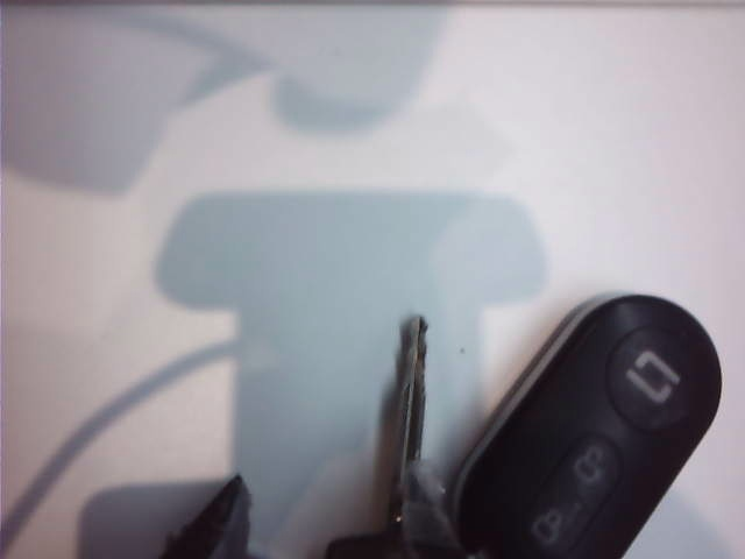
Q1. In which direction and by how much should the end effector translate sideways to align with the fob seen at [598, 425]? Round it.
A1. Right: 5cm

Q2. From fingertips to the thin key seen at [374, 542], what's the distance? Round it.
A2. 2cm

Q3. How far away from the viewer does the fob seen at [598, 425] sit? Round it.
A3. 10cm

